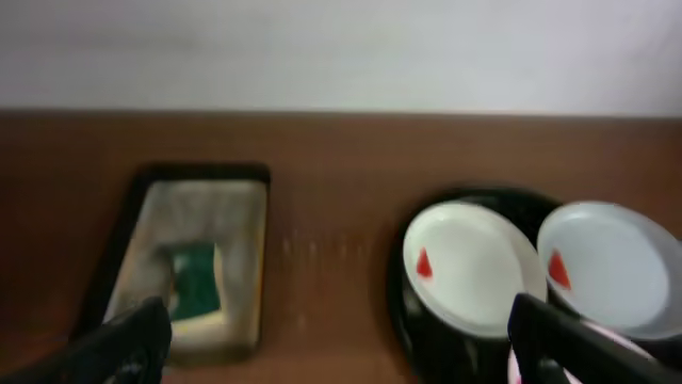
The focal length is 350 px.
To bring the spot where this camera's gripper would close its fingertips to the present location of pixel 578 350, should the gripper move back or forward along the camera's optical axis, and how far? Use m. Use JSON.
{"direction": "back", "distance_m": 0.026}

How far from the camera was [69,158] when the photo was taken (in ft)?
1.737

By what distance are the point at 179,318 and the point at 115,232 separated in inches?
6.72

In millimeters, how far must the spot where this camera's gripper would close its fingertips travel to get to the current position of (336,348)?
332

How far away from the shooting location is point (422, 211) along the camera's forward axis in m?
0.504

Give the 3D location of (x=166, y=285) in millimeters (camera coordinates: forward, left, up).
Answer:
(416, 212, -112)

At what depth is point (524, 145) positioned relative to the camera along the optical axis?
63.9 cm

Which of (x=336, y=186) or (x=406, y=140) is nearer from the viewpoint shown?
(x=336, y=186)

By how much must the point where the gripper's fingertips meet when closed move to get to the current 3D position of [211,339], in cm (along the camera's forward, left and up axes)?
(28.8, 14.4, -13.0)

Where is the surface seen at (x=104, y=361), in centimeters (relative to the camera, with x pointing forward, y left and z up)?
(6.9, 4.8, -3.4)

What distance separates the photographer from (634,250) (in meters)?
0.483

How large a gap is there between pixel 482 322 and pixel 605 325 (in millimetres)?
155

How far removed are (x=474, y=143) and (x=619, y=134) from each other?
32.0 centimetres

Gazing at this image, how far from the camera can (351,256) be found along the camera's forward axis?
1.537 feet

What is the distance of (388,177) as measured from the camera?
56.1 centimetres

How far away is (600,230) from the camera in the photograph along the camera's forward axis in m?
0.502

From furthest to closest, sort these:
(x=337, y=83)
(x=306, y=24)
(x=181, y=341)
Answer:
(x=337, y=83) → (x=306, y=24) → (x=181, y=341)

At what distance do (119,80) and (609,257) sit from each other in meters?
0.796

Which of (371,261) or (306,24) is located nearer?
(371,261)

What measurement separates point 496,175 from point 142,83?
0.614m

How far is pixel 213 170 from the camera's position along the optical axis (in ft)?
1.724

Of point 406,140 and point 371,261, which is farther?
point 406,140

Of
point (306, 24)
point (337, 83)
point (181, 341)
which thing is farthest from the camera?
point (337, 83)

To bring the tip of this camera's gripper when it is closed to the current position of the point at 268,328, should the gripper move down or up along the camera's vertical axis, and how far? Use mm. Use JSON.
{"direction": "down", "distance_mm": 124}

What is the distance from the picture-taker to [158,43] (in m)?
0.523

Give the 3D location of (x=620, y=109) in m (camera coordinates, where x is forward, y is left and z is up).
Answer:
(0.709, -0.578, 0.173)

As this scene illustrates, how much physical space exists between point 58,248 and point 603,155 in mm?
890
